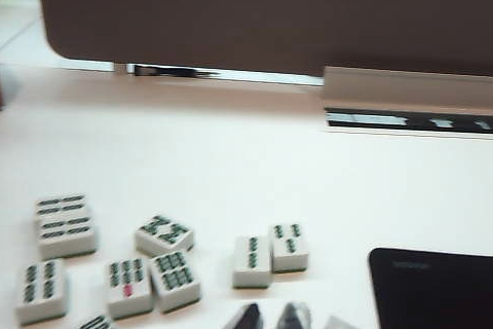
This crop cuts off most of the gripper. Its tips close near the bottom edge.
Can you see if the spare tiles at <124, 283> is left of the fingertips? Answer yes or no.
yes
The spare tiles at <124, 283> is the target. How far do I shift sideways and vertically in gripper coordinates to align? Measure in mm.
Shift 146 millimetres left and 205 millimetres down.
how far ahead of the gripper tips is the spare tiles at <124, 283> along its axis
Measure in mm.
Something like 204 millimetres.
